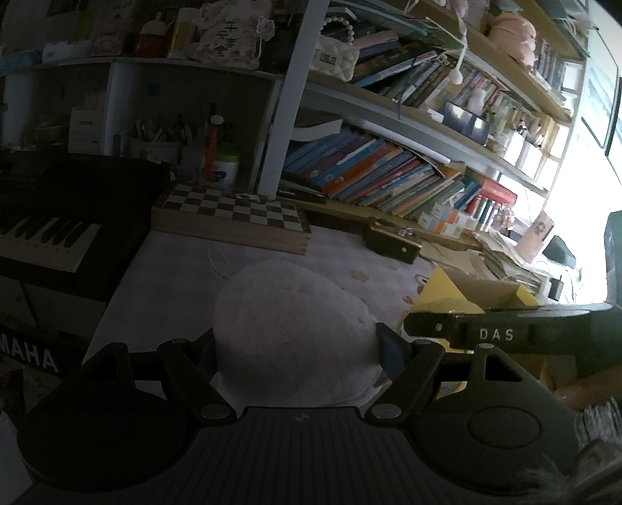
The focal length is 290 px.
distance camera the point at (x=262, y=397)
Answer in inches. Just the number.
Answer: 4.3
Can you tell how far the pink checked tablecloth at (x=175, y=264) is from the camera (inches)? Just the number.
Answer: 16.1
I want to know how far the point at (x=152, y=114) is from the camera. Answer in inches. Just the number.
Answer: 27.8
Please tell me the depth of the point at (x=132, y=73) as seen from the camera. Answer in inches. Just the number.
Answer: 21.3
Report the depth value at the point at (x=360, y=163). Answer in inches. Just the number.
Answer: 27.5
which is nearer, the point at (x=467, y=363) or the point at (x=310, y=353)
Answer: point at (x=467, y=363)
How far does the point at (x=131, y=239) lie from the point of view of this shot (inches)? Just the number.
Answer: 15.6
